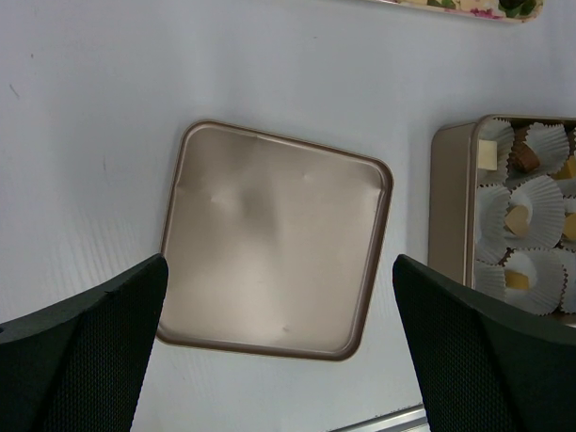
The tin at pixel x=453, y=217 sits 12.5 inches from the camera.
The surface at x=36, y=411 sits 2.8 inches from the camera.
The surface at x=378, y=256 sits 13.5 inches from the camera.
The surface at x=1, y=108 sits 10.6 inches from the camera.
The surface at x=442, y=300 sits 4.1 inches from the camera.
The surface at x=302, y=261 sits 12.9 inches from the camera.
